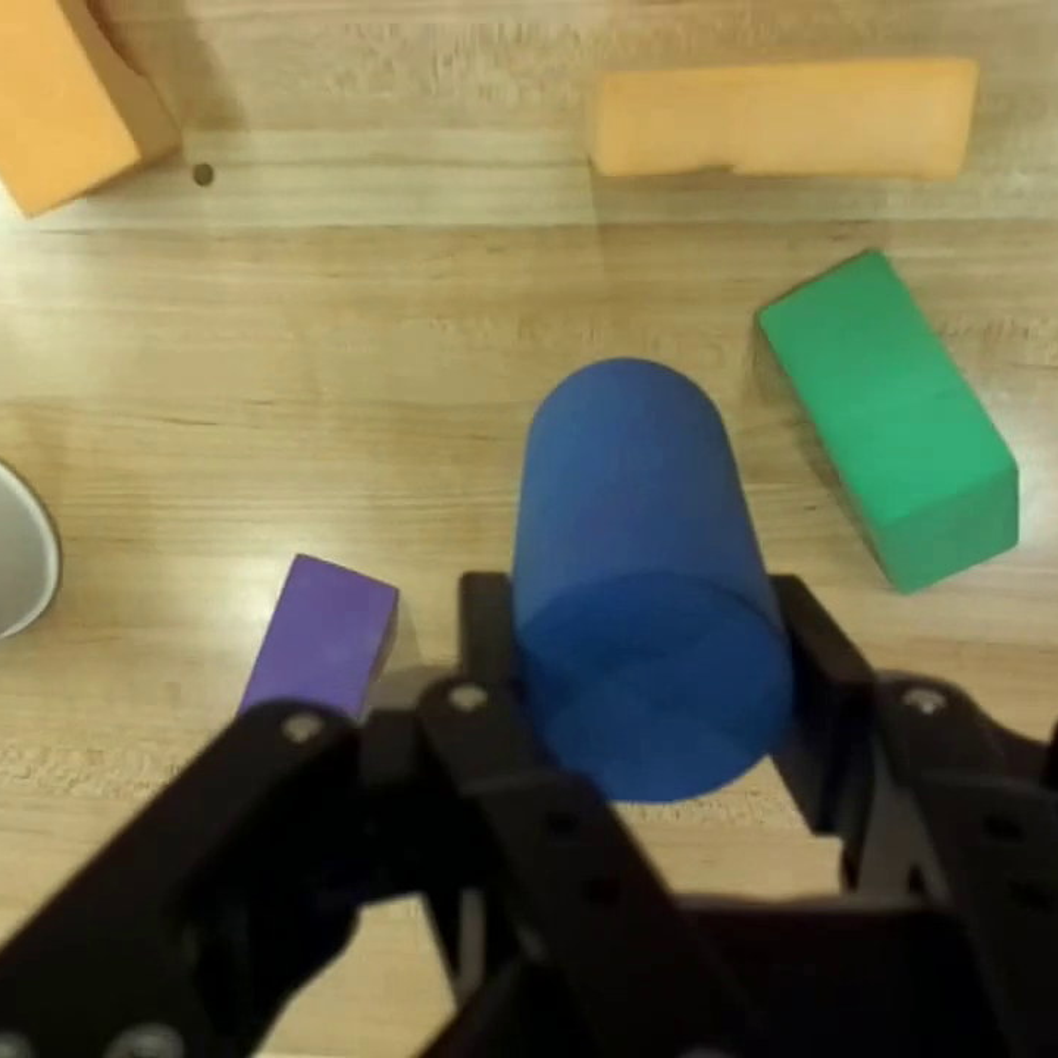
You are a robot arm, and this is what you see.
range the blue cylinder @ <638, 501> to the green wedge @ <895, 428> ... 16.2 cm
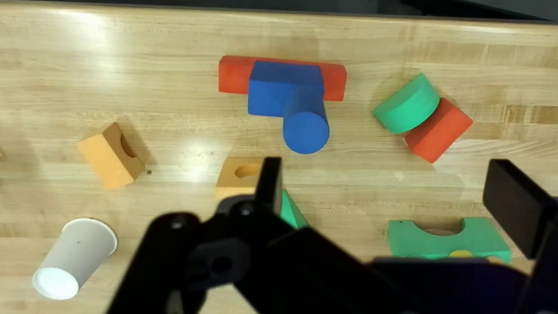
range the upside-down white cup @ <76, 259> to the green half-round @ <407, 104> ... 47.9 cm
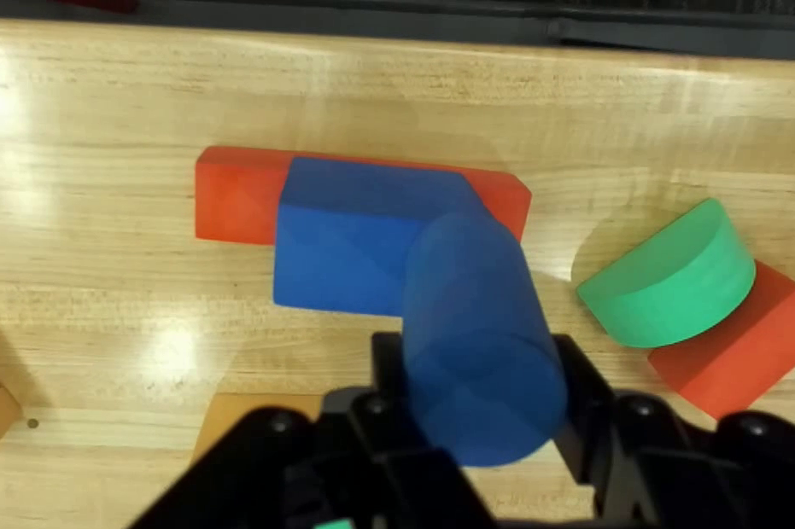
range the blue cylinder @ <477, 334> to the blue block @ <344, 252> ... 8.2 cm
